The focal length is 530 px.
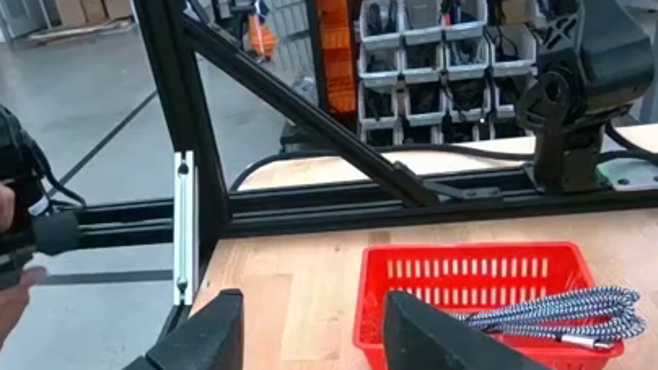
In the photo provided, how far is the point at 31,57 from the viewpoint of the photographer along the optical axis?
16.491ft

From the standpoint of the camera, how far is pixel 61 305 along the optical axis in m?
1.793

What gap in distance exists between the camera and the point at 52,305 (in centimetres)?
179.7

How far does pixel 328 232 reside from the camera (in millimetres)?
558

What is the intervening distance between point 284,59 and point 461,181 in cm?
213.7

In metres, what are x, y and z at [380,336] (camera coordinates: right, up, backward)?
(0.035, -0.107, -0.377)

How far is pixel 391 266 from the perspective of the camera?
16.81 inches

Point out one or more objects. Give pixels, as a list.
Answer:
- grey braided cable (569,317)

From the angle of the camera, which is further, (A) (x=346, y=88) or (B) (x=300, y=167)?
(A) (x=346, y=88)

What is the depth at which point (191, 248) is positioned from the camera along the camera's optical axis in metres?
0.497

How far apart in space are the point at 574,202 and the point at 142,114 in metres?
3.376

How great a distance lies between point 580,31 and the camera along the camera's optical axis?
1.545ft

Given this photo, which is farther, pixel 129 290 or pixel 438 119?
pixel 438 119

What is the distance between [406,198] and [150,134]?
286.9 cm

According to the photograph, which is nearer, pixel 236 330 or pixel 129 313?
pixel 236 330

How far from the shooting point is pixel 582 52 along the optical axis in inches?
18.46

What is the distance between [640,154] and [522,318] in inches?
12.60

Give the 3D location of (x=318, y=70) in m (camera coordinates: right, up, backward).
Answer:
(-0.059, 0.513, -2.472)
